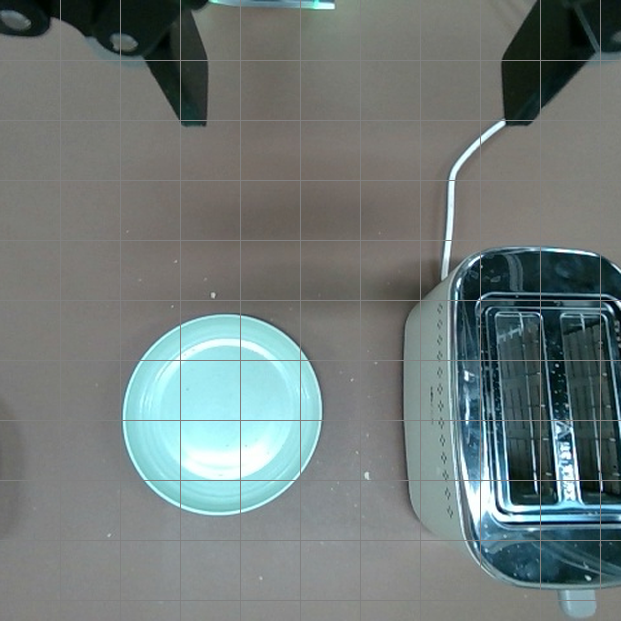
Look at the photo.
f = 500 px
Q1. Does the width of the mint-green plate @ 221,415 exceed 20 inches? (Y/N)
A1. N

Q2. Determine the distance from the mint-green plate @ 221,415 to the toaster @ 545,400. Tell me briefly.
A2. approx 12.2 inches

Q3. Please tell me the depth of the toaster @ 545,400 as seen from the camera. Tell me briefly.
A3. Depth: 14.7 inches.

